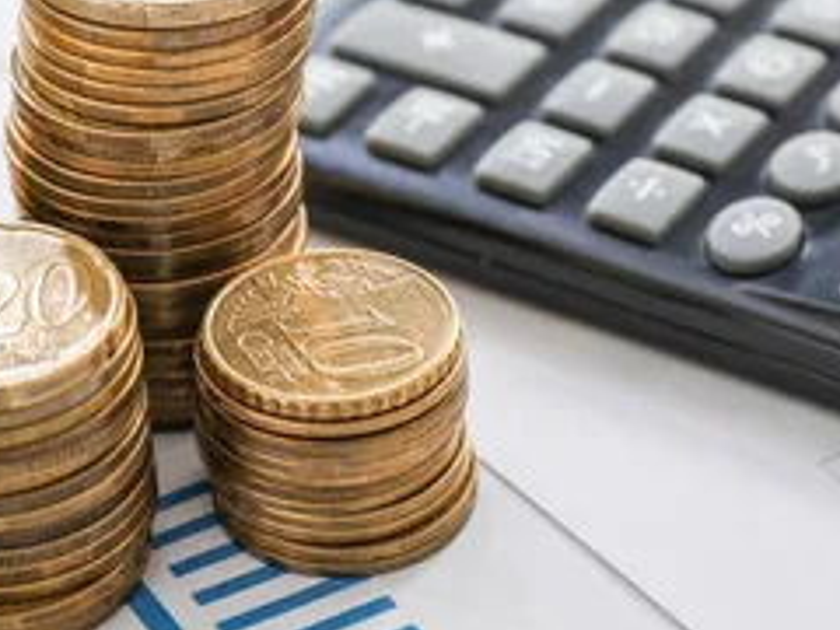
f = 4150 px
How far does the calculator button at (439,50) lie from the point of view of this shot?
0.372 m
